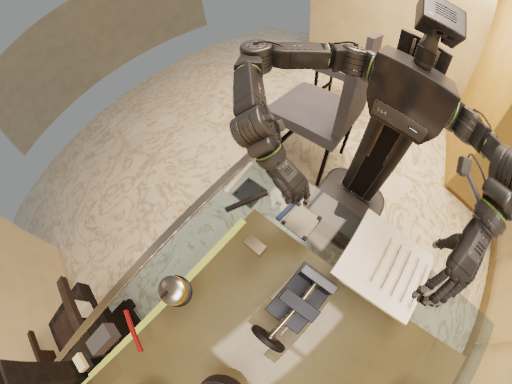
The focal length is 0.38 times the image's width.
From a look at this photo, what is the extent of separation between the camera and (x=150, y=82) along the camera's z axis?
289.6cm

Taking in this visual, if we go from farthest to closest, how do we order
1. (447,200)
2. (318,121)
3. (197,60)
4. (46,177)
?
(197,60) → (46,177) → (447,200) → (318,121)

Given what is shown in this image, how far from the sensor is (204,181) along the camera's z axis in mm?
1588

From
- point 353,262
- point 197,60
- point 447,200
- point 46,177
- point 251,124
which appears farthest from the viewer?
point 197,60

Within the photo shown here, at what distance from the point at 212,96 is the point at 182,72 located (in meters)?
1.336

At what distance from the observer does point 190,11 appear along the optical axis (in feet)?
15.210

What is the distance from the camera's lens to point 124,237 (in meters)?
1.375

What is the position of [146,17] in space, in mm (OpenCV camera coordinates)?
(-3501, -5579, 3747)

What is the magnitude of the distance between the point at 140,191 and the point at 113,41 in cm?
593.1

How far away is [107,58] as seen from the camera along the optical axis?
375.2cm

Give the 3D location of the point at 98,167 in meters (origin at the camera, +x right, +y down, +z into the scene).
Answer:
(-1.954, -0.304, 1.863)

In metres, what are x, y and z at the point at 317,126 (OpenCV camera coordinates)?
(0.367, -0.391, 1.084)

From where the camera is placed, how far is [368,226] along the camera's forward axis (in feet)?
1.540

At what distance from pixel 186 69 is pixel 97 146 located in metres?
2.057

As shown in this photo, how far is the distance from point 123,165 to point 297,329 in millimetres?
2216

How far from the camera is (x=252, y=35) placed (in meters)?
3.825

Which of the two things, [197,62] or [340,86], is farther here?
[197,62]

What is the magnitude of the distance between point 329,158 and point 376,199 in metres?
0.623

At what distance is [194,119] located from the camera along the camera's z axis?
204.9cm

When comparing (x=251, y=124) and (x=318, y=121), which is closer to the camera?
(x=251, y=124)

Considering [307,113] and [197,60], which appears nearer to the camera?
[307,113]

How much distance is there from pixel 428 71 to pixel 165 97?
2.999 m

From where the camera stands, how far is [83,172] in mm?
1868
